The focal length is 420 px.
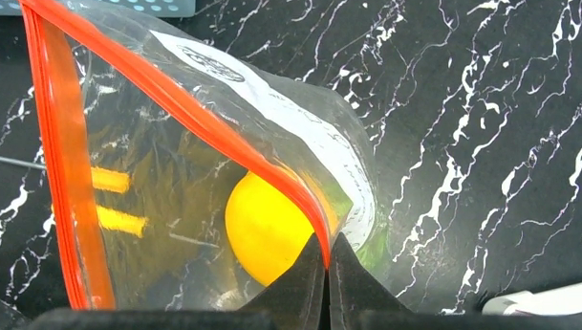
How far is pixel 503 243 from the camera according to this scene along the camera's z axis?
382mm

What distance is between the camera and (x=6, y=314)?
0.38 metres

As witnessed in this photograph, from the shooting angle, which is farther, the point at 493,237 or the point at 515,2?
the point at 515,2

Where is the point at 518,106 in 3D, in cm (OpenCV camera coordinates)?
(23.1, -6.0, 40.2)

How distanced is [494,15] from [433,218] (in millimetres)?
220

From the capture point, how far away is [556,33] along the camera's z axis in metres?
0.41

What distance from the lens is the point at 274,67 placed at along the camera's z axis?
407 mm

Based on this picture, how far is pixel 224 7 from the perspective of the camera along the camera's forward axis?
41.6 cm

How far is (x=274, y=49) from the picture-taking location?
1.344 ft

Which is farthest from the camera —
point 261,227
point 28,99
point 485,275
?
point 28,99

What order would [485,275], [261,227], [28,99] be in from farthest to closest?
[28,99] > [485,275] > [261,227]

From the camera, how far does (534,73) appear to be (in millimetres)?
407

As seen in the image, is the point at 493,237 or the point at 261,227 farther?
the point at 493,237

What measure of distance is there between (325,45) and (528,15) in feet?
0.71

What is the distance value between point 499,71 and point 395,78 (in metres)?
0.11

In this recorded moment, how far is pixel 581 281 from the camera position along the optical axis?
0.38 m

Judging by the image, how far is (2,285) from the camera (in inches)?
14.90

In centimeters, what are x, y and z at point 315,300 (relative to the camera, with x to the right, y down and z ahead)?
(0.5, 2.9, 8.7)

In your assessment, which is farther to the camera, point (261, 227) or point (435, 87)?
point (435, 87)

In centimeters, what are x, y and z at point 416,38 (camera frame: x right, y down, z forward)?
(12.6, -12.7, 41.2)

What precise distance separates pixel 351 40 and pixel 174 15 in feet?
0.55

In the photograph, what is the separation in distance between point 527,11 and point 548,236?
9.23 inches

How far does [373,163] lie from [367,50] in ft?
0.37
